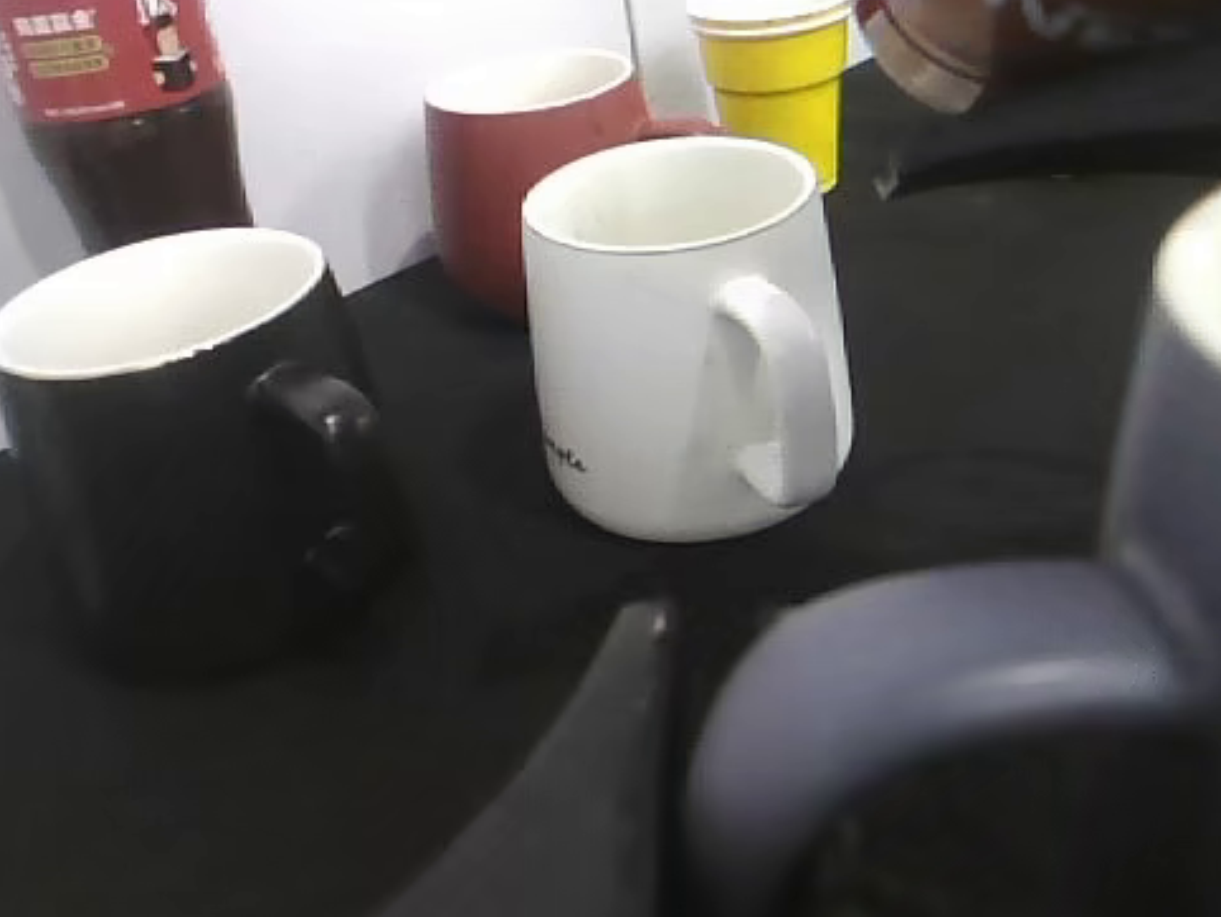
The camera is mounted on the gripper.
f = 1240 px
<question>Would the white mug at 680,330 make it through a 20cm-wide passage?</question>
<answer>Yes.</answer>
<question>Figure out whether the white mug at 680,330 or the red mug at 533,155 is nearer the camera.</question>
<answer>The white mug.</answer>
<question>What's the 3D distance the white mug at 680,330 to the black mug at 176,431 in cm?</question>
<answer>Approximately 11.9cm.</answer>
